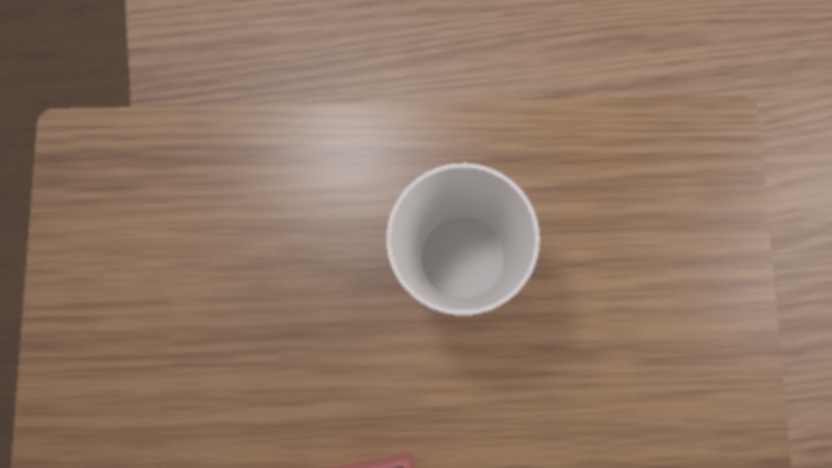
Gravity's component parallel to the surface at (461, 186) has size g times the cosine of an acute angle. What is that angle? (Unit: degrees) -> 7
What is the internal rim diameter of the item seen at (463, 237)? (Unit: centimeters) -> 9.5
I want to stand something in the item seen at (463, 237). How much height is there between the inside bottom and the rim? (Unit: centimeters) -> 11.8
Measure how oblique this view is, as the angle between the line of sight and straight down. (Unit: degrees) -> 9
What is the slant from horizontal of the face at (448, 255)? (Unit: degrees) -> 0
